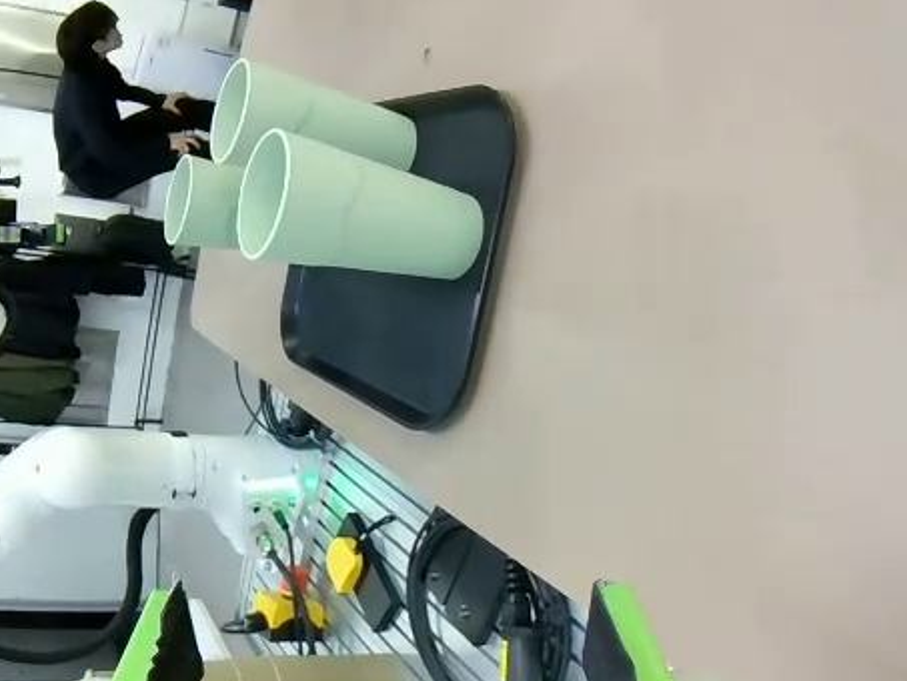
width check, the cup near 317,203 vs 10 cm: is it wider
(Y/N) N.
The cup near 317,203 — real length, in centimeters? 17.2 cm.
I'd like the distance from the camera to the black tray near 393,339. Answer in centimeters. 60.8 cm.
